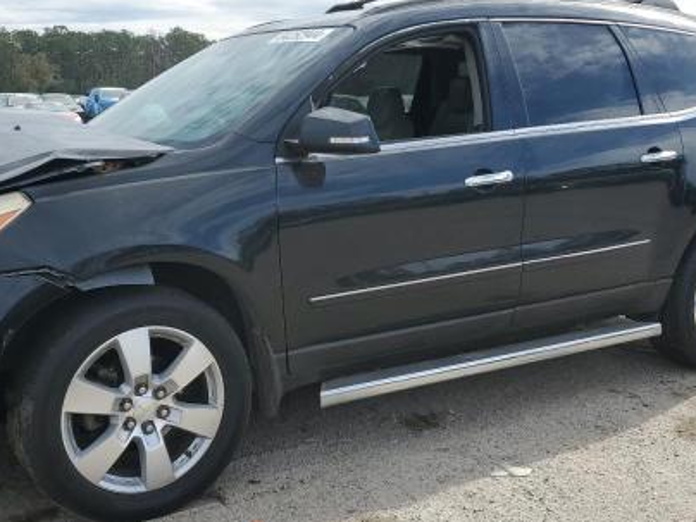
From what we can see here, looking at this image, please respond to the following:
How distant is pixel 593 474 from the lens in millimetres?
3400

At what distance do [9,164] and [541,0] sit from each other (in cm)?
256

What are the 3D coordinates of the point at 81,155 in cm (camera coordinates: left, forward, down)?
(90, 282, -35)

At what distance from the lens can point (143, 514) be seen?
291cm

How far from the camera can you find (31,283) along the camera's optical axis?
8.69 feet

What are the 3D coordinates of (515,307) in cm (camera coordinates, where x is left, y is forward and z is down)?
(-74, 380, 21)

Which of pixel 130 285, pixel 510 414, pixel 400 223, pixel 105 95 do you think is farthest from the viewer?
pixel 105 95

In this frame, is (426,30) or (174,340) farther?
(426,30)

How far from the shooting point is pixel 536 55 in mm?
3909

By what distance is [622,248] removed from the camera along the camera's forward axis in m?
4.07

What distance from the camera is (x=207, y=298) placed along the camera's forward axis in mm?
3149

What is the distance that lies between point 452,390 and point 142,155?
2059mm

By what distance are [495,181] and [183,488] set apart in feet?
5.78

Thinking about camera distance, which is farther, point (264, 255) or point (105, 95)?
point (105, 95)

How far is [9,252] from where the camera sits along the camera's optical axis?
8.66 ft

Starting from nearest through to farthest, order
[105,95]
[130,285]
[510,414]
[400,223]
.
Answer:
[130,285] < [400,223] < [510,414] < [105,95]

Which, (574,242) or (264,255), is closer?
(264,255)

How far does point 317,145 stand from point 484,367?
49.9 inches

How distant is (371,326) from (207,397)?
732 mm

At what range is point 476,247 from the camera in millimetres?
3597

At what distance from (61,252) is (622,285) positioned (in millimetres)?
2671

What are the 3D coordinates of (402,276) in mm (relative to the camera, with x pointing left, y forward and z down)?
(-215, 3418, 62)

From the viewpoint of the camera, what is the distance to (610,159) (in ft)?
13.0
